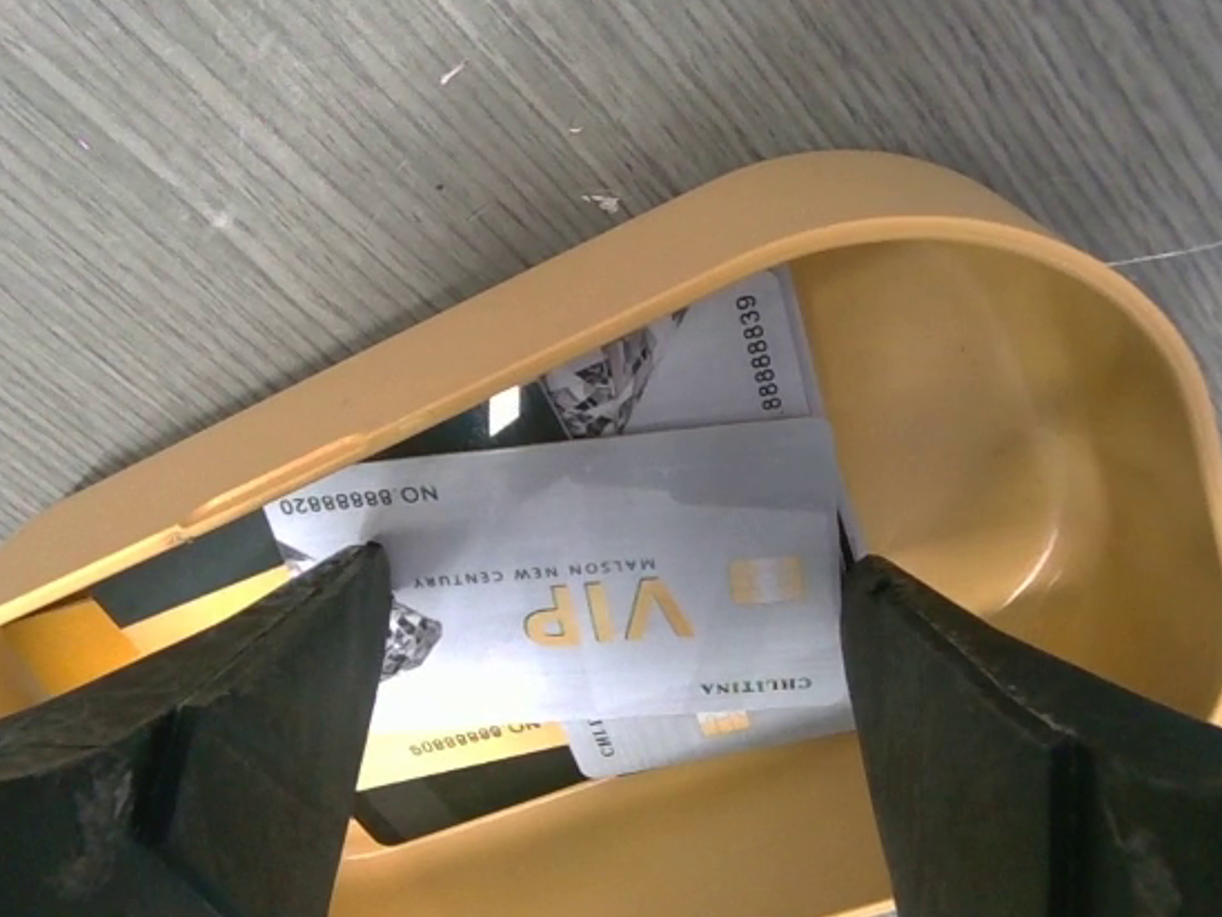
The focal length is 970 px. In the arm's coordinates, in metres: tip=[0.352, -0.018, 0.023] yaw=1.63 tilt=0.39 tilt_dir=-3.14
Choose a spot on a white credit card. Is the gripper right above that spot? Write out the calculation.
White credit card: pixel (617, 566)
Going straight down, the gripper lands at: (610, 573)
Offset right in the picture ≈ 0.001 m
Offset up in the picture ≈ 0.003 m
Picture right, in the arm's axes = (cos(yaw), sin(yaw)) = (cos(1.63), sin(1.63)) = (-0.059, 0.998)
Picture up, in the arm's axes = (-sin(yaw), cos(yaw)) = (-0.998, -0.059)
Move = offset right · picture right + offset up · picture up = 0.001 · (-0.059, 0.998) + 0.003 · (-0.998, -0.059) = (-0.003, 0.001) m
New position = tip + move = (0.352, -0.018) + (-0.003, 0.001) = (0.349, -0.017) m
Distance to move = √((-0.003)² + 0.001²) = 0.003 m
Lined up (within 0.02 m)? 0.003 < 0.02, so yes
